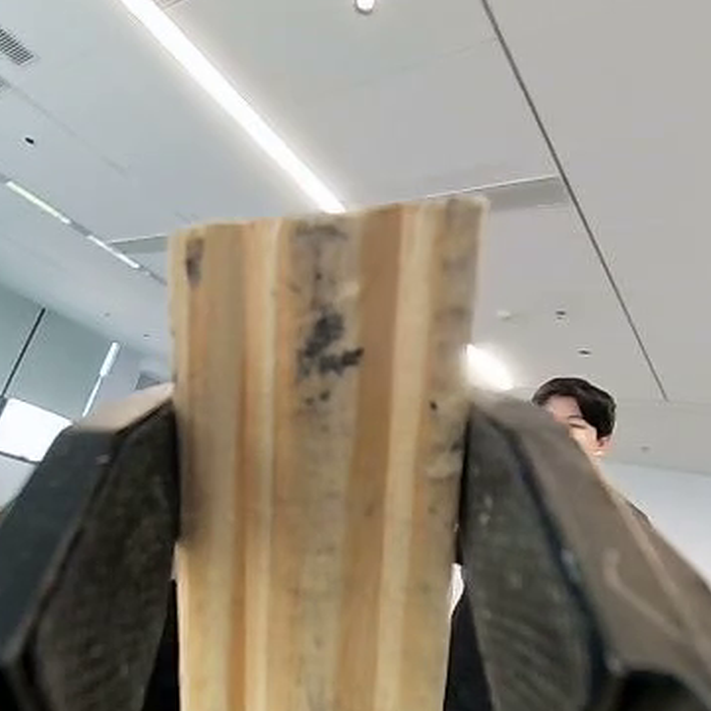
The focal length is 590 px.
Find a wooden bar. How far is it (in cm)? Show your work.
Location: (318, 325)
Opposite edges: (182, 483), (457, 483)
Span in the image = 457 - 182 = 275 px
True span ≈ 4.0 cm
Distance = focal length · true span / span in the image = 590 · 4.0 / 275 = 8.6 cm
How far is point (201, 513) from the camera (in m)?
0.089
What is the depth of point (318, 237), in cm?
7.8
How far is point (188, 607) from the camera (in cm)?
9.4
